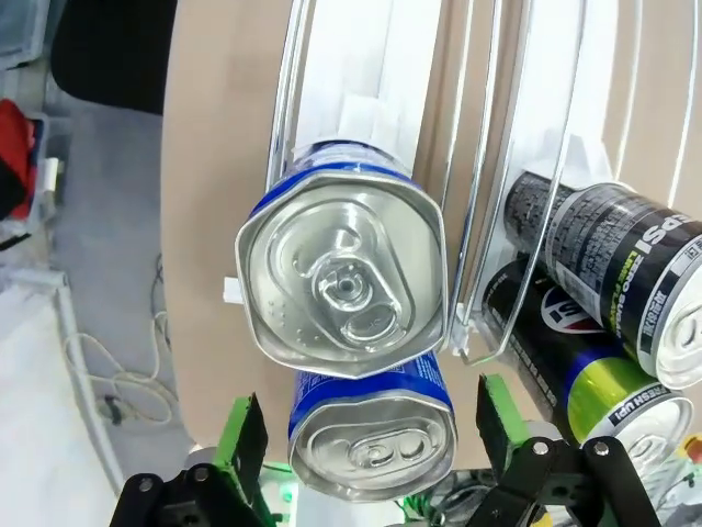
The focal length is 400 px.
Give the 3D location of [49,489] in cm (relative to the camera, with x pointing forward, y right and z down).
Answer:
(108.3, -120.6, 87.6)

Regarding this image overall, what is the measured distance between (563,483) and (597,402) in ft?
0.178

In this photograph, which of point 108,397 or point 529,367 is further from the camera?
point 108,397

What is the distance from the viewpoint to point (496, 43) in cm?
18.8

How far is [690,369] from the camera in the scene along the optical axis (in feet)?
0.329

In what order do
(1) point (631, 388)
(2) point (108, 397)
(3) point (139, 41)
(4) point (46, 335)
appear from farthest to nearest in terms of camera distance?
1. (2) point (108, 397)
2. (4) point (46, 335)
3. (3) point (139, 41)
4. (1) point (631, 388)

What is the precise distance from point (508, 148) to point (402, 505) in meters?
0.503

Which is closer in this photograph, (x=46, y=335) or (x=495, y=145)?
(x=495, y=145)

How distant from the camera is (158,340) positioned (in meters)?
1.315

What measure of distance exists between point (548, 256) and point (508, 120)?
0.089 meters

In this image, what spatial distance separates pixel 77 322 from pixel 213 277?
1452mm

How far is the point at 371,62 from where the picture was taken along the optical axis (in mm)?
195

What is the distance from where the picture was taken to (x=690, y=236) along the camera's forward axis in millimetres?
93

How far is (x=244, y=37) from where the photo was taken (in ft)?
0.625

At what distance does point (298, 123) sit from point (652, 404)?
8.27 inches

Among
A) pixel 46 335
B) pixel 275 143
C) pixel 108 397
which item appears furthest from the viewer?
pixel 108 397

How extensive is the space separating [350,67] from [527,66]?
0.335 feet

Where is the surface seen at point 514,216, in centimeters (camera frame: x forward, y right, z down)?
(20.9, 9.1, -3.0)

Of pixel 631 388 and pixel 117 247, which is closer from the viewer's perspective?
pixel 631 388

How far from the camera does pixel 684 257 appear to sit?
0.297ft

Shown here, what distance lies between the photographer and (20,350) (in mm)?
1016

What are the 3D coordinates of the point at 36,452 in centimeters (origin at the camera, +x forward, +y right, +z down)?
(104.4, -118.4, 68.8)

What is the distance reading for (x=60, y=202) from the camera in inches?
44.37
